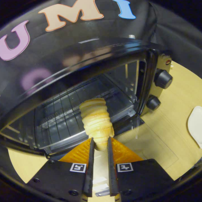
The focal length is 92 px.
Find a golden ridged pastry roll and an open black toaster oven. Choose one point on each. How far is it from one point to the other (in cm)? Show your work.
Golden ridged pastry roll: at (97, 121), depth ≈ 14.6 cm
Open black toaster oven: at (77, 92), depth ≈ 29.1 cm
Offset across the image ≈ 10.4 cm
Depth offset = 29.1 - 14.6 = 14.5 cm
Total distance = sqrt(offset across the image^2 + depth offset^2) = sqrt(10.4^2 + 14.5^2) = 17.8 cm
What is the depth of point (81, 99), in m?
0.268
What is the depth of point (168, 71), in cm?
12.8
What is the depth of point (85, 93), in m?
0.284
